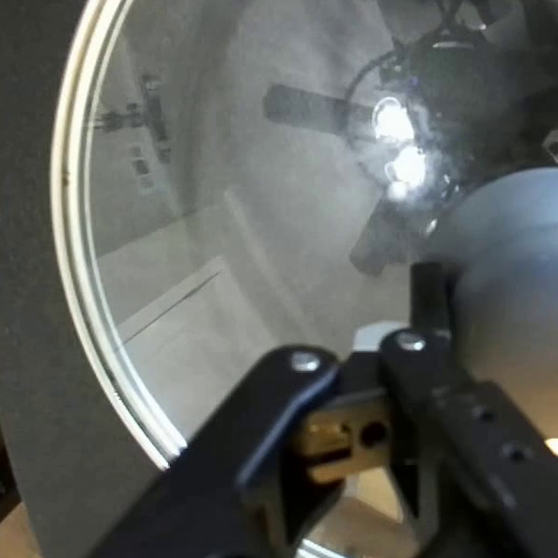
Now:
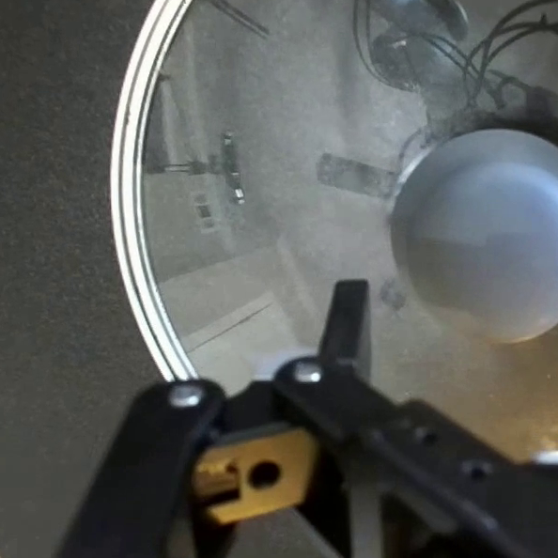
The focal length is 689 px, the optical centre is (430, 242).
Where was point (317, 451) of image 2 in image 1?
on the gripper
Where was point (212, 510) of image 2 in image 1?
on the gripper
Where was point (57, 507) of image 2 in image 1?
[88, 477]
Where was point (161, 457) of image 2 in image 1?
on the gripper
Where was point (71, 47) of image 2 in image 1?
hidden
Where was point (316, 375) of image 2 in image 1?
on the gripper
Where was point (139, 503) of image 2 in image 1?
on the gripper
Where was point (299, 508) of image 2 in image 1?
on the gripper
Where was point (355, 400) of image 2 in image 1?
on the gripper
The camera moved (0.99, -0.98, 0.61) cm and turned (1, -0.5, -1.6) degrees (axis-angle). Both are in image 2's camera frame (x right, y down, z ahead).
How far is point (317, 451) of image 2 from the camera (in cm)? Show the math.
In image 1: it moves with the camera, so can't triangulate
Estimated depth ≈ 10.9 cm
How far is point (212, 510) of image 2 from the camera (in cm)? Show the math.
In image 1: it moves with the camera, so can't triangulate
Estimated depth ≈ 10.7 cm
